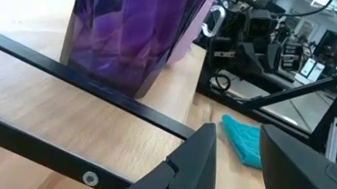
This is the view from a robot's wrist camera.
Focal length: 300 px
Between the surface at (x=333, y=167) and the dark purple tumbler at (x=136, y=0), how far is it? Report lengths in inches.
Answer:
5.7 inches.
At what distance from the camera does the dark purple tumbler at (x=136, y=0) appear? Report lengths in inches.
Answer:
7.0 inches.
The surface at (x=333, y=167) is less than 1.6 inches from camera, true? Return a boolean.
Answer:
False
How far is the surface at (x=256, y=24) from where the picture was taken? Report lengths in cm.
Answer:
54.4 centimeters.
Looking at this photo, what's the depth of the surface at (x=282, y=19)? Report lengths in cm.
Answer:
53.4 centimeters.
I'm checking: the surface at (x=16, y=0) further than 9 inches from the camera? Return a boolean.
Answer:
True
